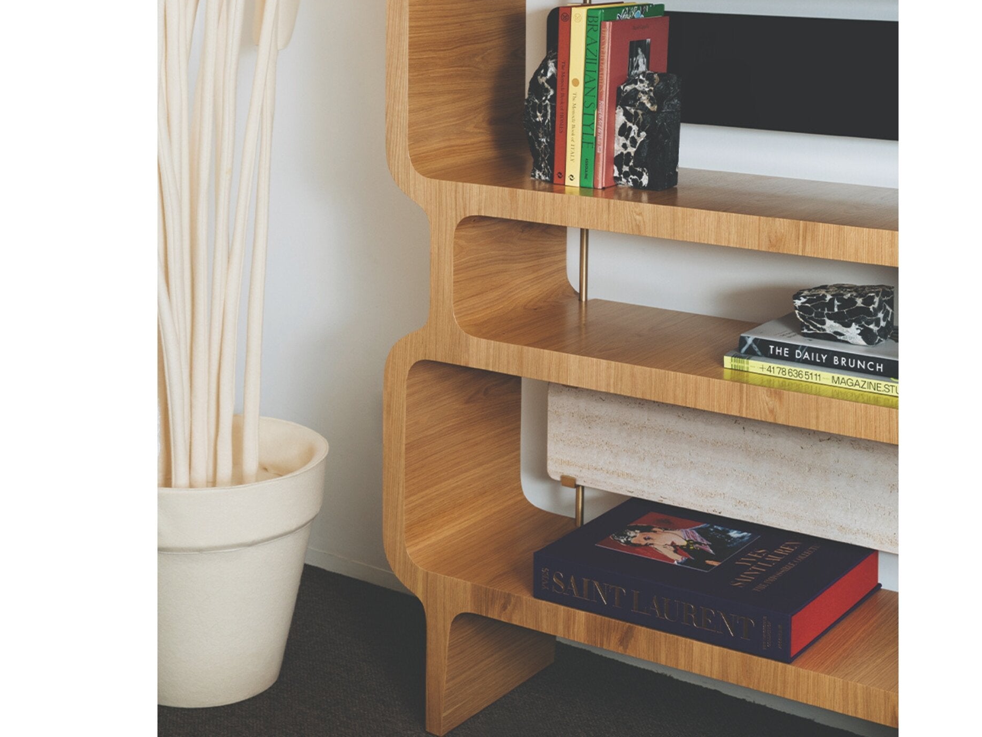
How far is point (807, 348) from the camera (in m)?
1.389
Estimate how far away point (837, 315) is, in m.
1.405
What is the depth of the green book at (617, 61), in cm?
152.1
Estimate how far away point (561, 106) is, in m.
1.548
